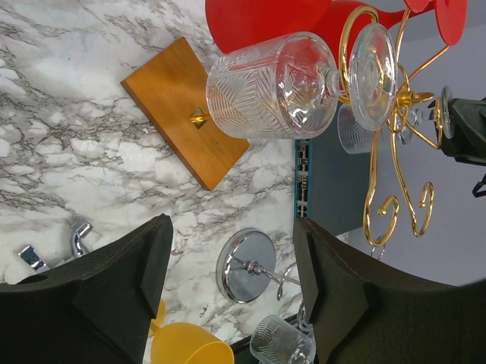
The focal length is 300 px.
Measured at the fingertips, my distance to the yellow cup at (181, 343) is 26 cm.
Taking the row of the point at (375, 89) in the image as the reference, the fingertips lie below it.
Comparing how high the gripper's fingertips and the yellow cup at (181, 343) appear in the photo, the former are higher.
